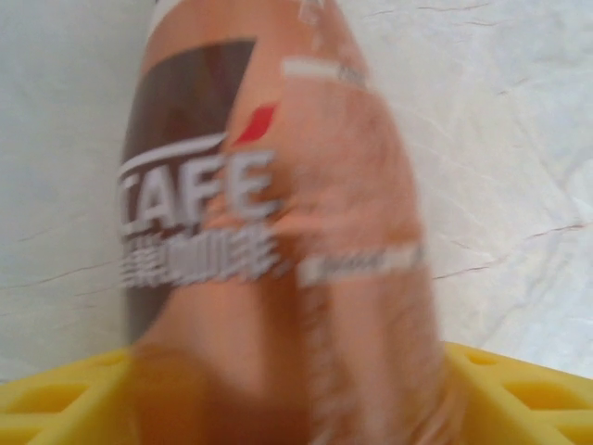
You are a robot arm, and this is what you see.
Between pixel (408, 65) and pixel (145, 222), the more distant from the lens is pixel (408, 65).
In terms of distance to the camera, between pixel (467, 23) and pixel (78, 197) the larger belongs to pixel (467, 23).
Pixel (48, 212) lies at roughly 9 cm from the camera.
